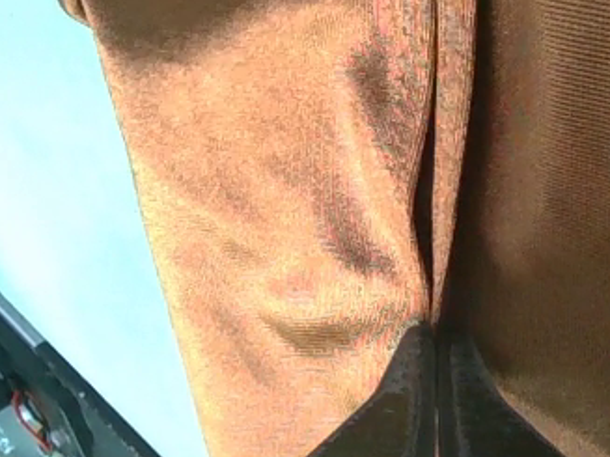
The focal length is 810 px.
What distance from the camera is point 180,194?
0.175 m

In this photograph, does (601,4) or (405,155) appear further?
(405,155)

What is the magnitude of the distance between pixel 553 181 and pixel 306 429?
98 mm

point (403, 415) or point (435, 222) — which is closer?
point (403, 415)

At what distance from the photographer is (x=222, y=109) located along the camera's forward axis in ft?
0.502

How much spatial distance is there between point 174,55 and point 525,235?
0.076 metres

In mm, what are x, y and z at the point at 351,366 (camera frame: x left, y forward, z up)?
(-10, 160, -27)

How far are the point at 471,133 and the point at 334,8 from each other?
28mm

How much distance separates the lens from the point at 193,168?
0.167m

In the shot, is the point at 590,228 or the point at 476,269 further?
the point at 476,269

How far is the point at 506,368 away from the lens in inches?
5.18

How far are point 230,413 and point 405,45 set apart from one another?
0.395 feet

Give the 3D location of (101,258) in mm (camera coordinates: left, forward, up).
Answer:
(71, 308, -11)

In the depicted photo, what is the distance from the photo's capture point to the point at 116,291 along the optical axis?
12.43 inches

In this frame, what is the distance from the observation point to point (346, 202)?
0.140 metres

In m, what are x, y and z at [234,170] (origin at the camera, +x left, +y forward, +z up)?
(0.013, 0.159, 0.011)

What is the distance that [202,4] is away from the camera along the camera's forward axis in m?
0.144

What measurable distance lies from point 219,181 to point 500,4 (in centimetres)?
7.7

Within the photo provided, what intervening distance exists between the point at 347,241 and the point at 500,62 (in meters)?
0.048

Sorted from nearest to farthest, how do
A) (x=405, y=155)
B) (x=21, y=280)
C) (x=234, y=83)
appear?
(x=405, y=155) < (x=234, y=83) < (x=21, y=280)

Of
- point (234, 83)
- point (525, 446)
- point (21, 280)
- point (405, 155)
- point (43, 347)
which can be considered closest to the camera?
point (525, 446)

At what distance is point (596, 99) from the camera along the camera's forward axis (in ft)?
0.311

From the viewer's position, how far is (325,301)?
0.155 metres
